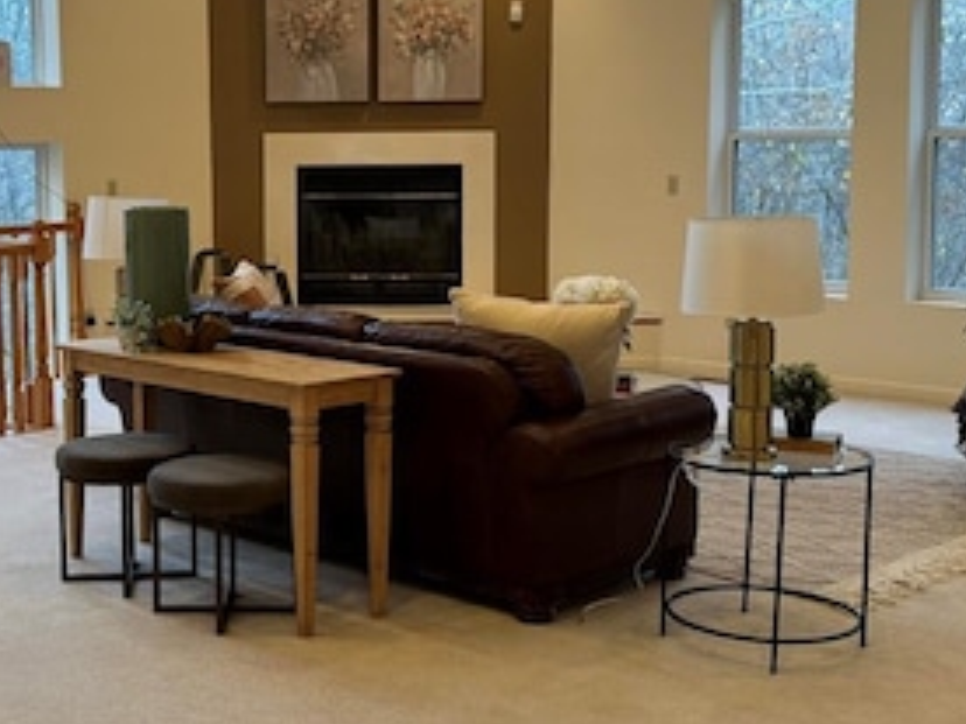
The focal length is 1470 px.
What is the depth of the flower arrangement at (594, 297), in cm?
512.5
